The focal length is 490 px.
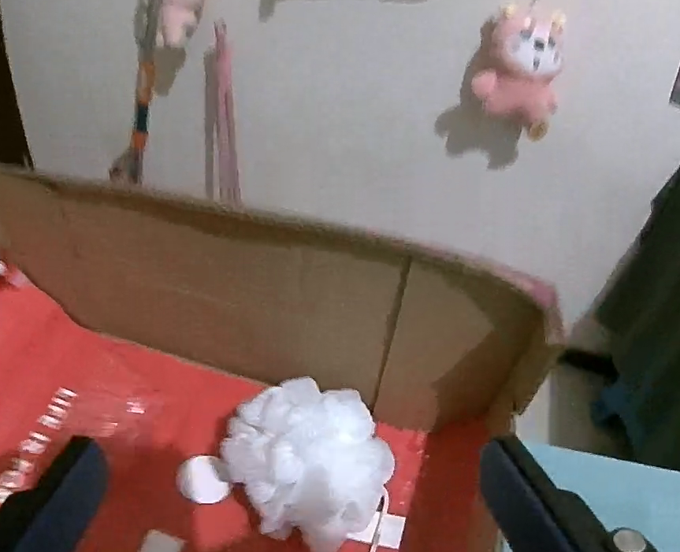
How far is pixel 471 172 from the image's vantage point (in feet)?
3.46

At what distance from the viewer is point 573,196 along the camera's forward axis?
1012 millimetres

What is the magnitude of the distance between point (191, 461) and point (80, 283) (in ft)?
0.48

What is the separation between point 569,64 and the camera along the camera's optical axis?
32.78 inches

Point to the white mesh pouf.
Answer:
[307, 460]

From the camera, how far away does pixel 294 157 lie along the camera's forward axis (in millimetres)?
1152

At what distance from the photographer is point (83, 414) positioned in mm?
281

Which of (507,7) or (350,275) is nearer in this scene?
(350,275)

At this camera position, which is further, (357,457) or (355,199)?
(355,199)

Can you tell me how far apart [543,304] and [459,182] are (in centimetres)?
92.4

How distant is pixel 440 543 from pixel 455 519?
0.63 inches

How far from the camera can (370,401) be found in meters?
0.30

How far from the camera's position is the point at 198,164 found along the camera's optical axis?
1.23 metres

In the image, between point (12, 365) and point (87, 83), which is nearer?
point (12, 365)

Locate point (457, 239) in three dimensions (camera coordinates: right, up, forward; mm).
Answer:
(293, 92, 1181)

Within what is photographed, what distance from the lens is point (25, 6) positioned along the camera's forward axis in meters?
1.00

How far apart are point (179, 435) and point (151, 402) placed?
0.108 ft

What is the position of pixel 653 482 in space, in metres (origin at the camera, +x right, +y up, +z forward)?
(0.241, -0.148, 0.284)
